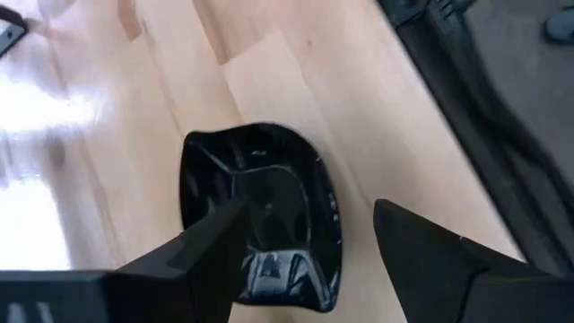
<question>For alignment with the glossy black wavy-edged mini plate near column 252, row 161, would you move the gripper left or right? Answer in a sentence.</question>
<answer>With respect to the fingers, the glossy black wavy-edged mini plate near column 252, row 161 is located on the left.</answer>
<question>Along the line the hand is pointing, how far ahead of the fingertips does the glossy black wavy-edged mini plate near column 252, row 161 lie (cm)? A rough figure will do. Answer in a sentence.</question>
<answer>The fingertips would draw level with the glossy black wavy-edged mini plate near column 252, row 161 after a forward move of 5cm.</answer>
